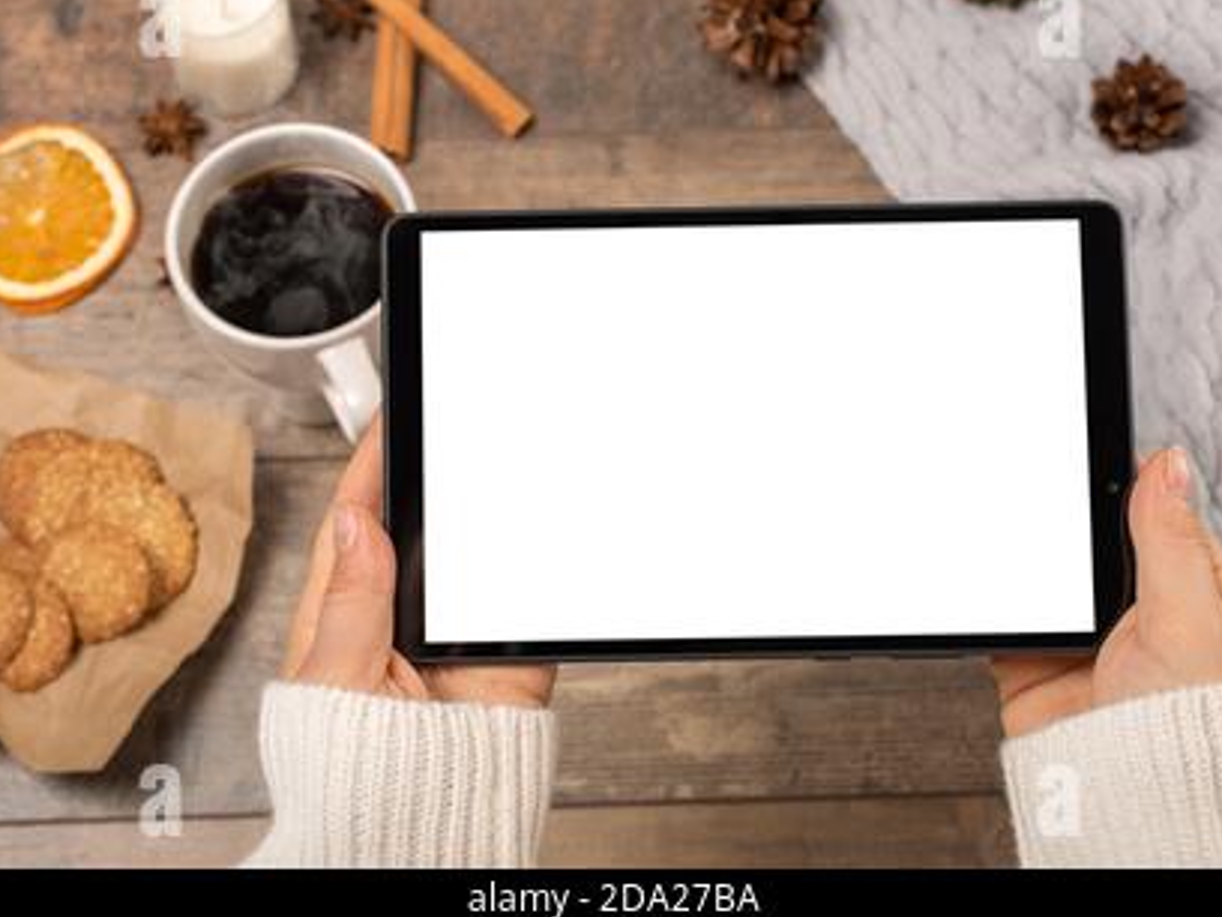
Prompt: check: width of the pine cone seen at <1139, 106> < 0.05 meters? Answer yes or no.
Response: yes

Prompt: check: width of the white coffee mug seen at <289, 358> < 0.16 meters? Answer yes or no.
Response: yes

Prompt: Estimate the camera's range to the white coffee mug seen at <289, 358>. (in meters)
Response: It's about 0.741 meters away.

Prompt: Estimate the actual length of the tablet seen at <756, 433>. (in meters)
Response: About 0.225 meters, I think.

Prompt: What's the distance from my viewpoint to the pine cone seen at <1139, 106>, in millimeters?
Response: Roughly 784 millimeters.

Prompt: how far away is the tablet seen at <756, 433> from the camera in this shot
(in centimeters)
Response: It's 69.3 centimeters away.

